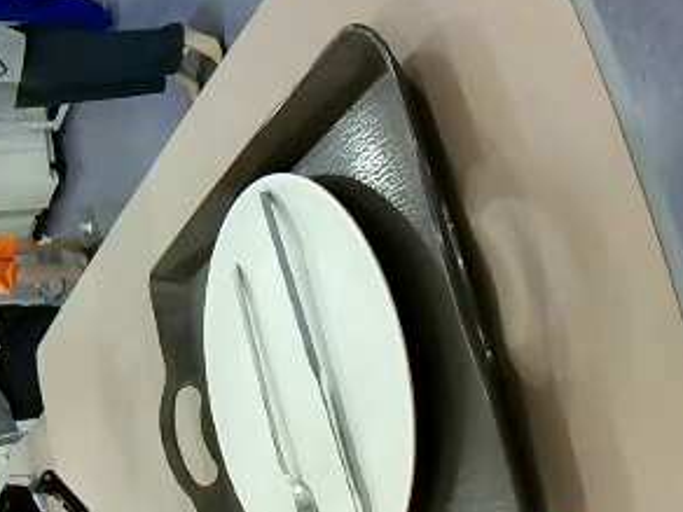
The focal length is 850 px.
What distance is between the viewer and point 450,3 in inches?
15.84

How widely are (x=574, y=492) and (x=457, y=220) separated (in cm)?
14.0

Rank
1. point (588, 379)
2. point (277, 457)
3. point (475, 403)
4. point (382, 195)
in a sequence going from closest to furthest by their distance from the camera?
point (588, 379) → point (475, 403) → point (382, 195) → point (277, 457)

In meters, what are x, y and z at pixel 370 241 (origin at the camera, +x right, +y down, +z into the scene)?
(0.016, -0.008, 0.464)

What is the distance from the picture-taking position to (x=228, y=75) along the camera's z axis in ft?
2.032

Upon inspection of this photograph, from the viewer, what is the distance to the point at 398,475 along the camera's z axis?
426 millimetres

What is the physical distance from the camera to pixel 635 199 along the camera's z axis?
1.039ft

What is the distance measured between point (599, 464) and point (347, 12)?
288 millimetres

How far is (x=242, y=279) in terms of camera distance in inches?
22.87

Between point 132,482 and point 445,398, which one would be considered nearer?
point 445,398

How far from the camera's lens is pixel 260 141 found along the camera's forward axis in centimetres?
52.0

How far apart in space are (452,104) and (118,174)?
3.314 meters

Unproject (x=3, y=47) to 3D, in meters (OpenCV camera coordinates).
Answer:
(-0.905, -0.575, 2.123)

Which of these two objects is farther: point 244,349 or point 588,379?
point 244,349

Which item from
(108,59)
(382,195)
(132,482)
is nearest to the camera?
(382,195)

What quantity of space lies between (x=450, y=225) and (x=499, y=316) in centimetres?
4.8

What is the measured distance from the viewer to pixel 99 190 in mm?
3809

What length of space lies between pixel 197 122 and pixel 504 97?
35.9 centimetres

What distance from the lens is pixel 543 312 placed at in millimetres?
362

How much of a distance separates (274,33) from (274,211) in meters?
0.125

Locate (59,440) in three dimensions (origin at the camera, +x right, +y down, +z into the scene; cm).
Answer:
(-43.2, 28.0, 122.7)

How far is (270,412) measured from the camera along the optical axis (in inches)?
21.78

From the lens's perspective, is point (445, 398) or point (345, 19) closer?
point (445, 398)
